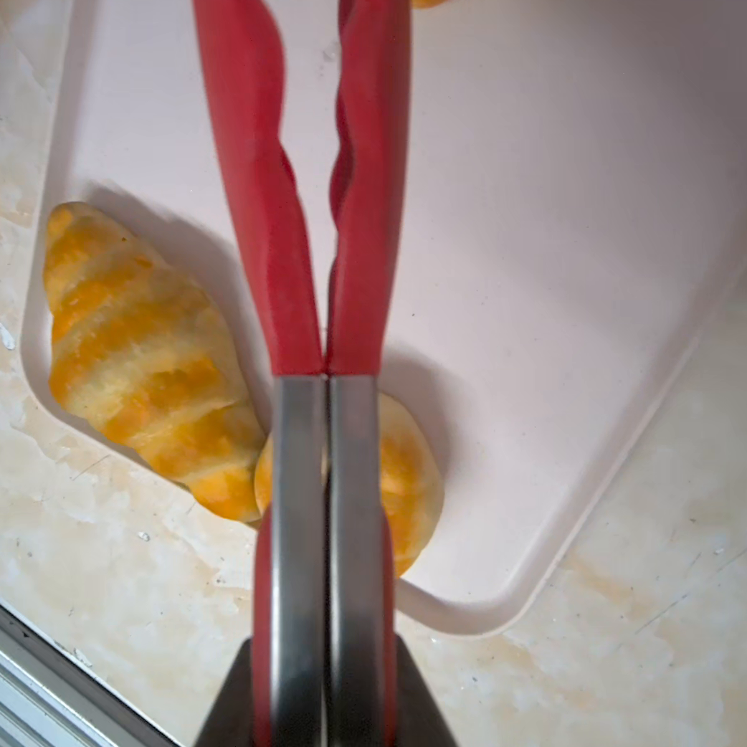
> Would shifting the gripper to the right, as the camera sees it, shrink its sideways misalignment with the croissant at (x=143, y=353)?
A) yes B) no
B)
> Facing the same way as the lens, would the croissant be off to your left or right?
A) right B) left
B)
